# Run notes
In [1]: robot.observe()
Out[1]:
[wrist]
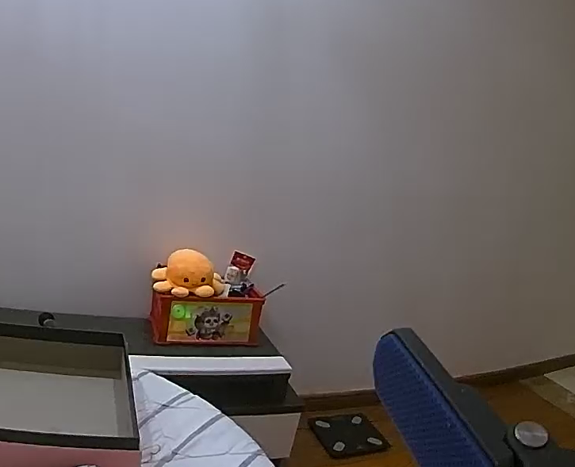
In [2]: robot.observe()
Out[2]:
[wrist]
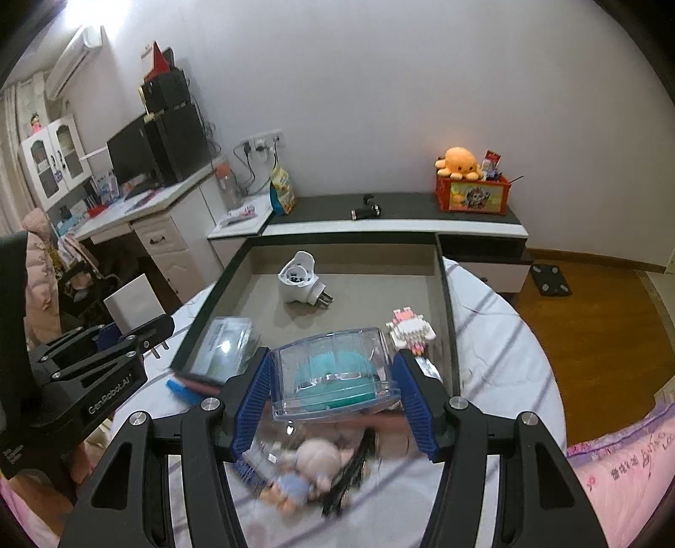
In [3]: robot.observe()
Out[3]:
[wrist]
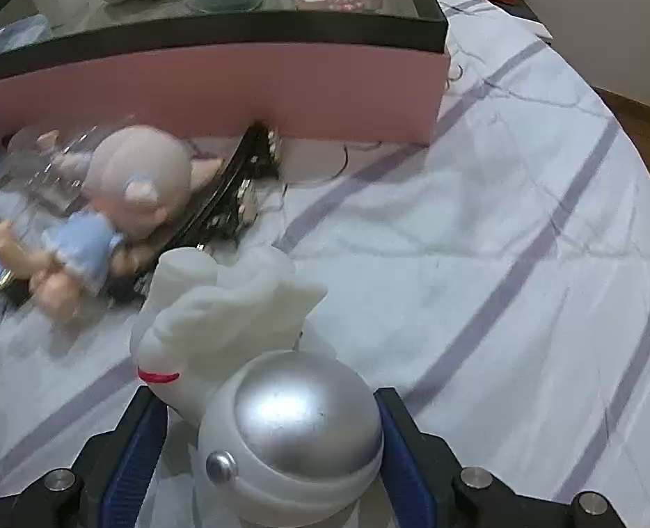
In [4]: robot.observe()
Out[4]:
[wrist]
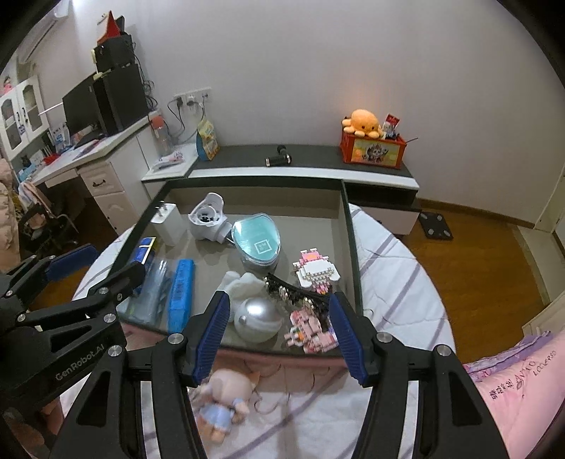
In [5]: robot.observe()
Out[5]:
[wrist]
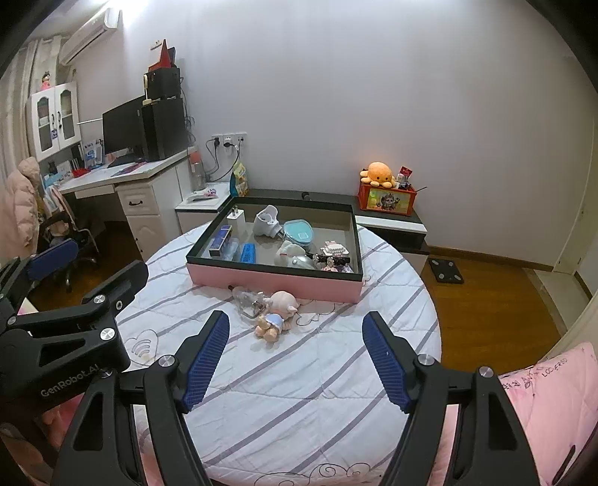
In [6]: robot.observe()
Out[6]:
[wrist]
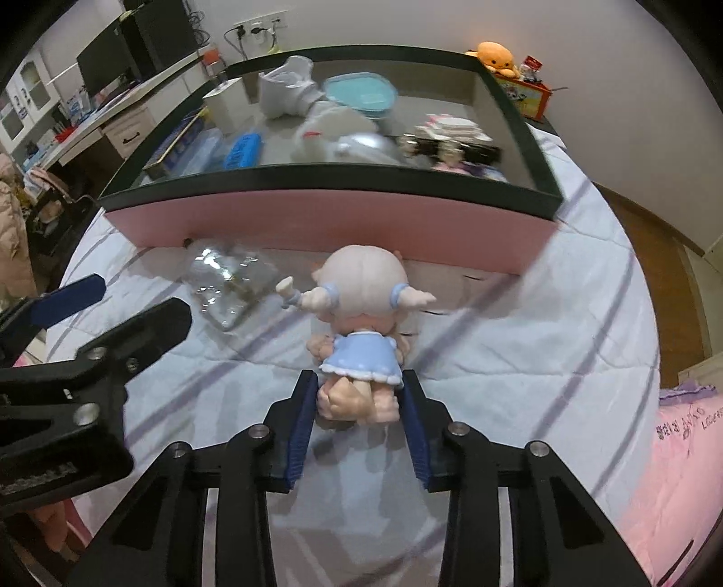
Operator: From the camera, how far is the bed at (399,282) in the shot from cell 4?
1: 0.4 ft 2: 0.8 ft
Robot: 2
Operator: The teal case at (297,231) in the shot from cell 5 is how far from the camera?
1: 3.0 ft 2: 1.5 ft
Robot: 2
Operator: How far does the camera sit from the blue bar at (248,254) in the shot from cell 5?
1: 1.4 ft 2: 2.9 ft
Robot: 1
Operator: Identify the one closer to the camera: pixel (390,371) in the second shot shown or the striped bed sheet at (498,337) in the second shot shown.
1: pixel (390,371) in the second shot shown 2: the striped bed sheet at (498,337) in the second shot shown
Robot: 1
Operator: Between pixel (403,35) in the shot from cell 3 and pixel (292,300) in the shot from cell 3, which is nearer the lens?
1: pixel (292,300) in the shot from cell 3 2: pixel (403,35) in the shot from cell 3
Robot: 1
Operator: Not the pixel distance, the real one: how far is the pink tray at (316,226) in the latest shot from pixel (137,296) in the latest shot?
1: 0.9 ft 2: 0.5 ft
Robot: 2
